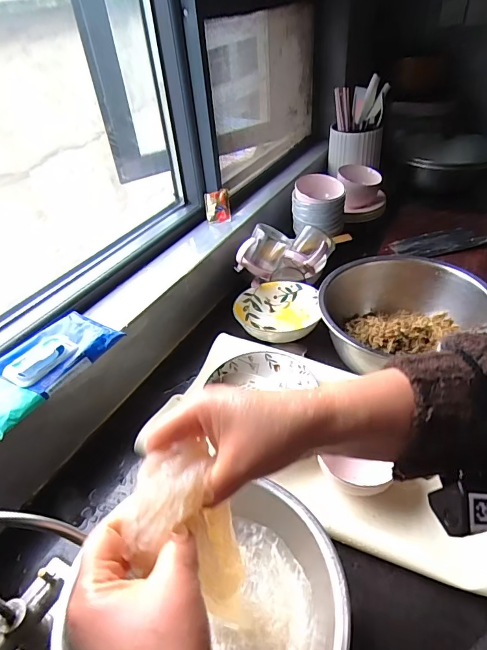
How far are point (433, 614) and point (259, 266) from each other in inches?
27.37

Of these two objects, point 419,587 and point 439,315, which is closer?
point 419,587

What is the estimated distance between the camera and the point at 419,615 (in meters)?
0.457

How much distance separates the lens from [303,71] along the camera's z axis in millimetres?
1280

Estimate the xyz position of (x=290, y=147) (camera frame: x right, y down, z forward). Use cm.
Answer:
(15.5, -58.6, 136.1)

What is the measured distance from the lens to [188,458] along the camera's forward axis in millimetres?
260

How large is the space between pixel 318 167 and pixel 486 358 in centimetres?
119.6

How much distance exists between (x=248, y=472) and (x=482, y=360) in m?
0.175

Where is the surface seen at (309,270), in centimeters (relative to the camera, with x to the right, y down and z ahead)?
(14.3, -11.9, 89.7)

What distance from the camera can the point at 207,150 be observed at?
0.925 meters

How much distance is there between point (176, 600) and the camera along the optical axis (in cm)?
20.3

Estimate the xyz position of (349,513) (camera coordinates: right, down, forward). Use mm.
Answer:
(133, 238, 519)

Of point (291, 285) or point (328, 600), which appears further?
point (291, 285)

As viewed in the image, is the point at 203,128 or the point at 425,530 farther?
the point at 203,128

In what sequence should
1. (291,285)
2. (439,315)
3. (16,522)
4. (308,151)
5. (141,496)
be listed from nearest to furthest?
1. (141,496)
2. (16,522)
3. (439,315)
4. (291,285)
5. (308,151)

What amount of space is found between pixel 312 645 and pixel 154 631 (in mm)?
330

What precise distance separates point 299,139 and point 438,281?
2.741 feet

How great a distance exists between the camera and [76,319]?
67.9cm

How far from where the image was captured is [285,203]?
1.082 metres

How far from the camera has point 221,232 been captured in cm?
97.5

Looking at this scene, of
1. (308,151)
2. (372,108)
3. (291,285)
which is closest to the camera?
(291,285)

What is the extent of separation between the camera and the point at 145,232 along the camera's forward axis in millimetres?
939

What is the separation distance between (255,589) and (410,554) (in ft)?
0.618
